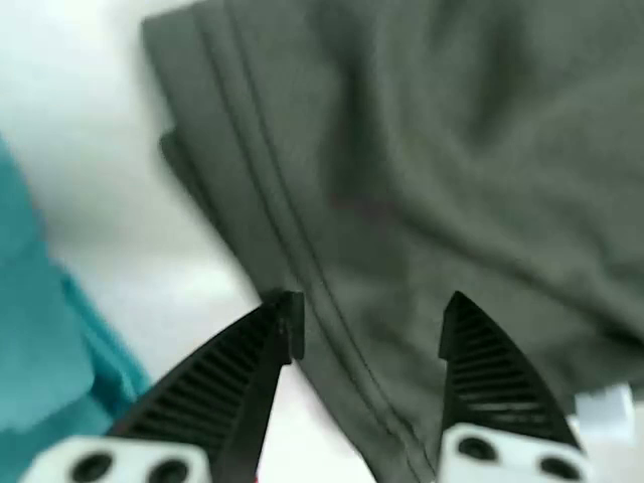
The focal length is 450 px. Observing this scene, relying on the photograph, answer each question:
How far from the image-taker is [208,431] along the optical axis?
8.3 centimetres

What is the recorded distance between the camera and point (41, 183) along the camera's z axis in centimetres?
11.8

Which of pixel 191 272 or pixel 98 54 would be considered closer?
pixel 98 54

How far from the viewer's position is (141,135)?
0.369 ft

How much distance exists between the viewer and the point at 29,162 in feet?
0.376

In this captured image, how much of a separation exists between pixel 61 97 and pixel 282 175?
55 millimetres

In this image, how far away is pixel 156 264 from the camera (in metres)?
0.132

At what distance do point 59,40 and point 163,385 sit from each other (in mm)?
78

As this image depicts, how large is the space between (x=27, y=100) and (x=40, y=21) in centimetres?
1.9

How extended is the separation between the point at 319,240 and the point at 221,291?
0.034 m

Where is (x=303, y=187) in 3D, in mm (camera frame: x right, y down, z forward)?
(-5, -15, 129)

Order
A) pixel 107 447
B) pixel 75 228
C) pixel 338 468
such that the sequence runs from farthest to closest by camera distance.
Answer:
pixel 338 468 → pixel 75 228 → pixel 107 447

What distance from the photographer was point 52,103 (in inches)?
4.21

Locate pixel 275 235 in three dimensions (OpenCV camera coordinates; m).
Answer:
(-0.014, -0.001, 0.132)

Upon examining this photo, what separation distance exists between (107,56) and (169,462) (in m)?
0.085

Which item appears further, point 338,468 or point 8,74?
point 338,468

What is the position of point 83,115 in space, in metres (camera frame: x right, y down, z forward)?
(-0.057, -0.030, 0.109)

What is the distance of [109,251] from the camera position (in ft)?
0.424

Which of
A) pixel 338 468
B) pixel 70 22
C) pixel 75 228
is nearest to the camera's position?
pixel 70 22

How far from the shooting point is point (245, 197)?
125 mm

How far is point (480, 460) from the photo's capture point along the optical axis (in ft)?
0.239

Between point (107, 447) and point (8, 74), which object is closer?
point (107, 447)

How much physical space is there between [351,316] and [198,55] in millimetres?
90
